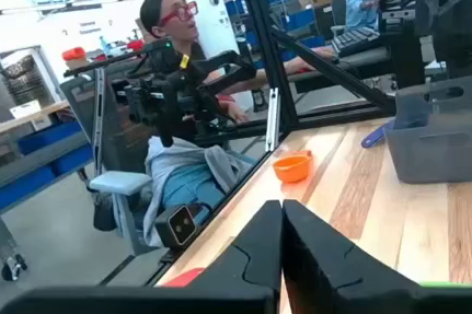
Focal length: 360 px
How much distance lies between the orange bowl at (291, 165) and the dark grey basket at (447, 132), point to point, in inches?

9.0

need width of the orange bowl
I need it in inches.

2.4

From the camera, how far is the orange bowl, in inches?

22.4

